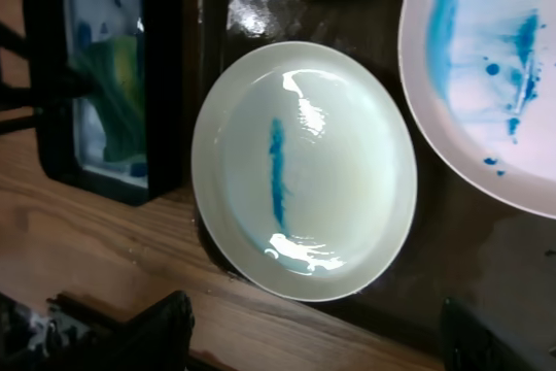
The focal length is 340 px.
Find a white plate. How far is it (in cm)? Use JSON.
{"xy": [305, 166], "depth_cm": 25.0}
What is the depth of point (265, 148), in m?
0.263
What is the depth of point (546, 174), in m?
0.183
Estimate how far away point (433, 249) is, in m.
0.219
